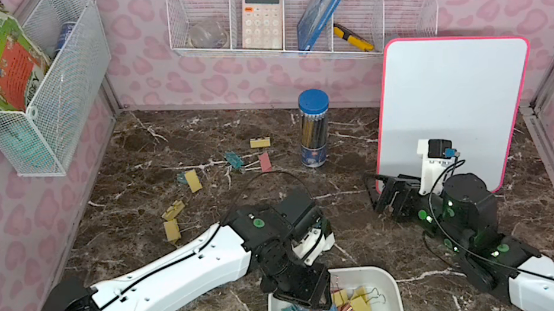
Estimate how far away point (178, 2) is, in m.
0.993
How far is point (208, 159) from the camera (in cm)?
112.8
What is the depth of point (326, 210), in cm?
102.4
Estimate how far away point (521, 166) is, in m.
1.100
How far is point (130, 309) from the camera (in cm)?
44.6
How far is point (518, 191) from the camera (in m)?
1.050
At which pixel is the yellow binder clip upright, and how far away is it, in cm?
(192, 177), 104.5 cm
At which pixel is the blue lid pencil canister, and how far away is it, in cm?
(314, 103), 96.6 cm
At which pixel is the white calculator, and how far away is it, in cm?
(262, 8), 96.0 cm
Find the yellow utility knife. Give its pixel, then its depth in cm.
(359, 41), 98.5 cm
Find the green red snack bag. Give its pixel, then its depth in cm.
(5, 56), 74.5 cm
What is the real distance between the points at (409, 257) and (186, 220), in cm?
50.0
